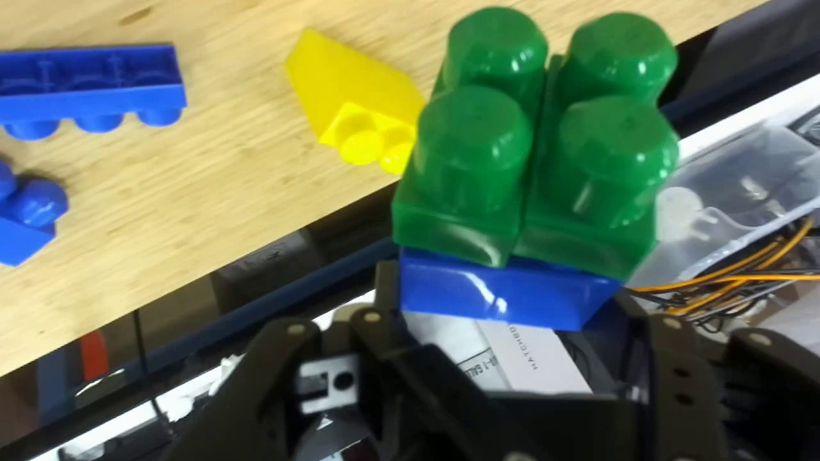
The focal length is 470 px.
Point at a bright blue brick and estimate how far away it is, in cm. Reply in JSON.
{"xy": [489, 291], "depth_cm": 13.5}
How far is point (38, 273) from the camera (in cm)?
36.6
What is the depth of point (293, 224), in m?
0.447
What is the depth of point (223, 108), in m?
0.321
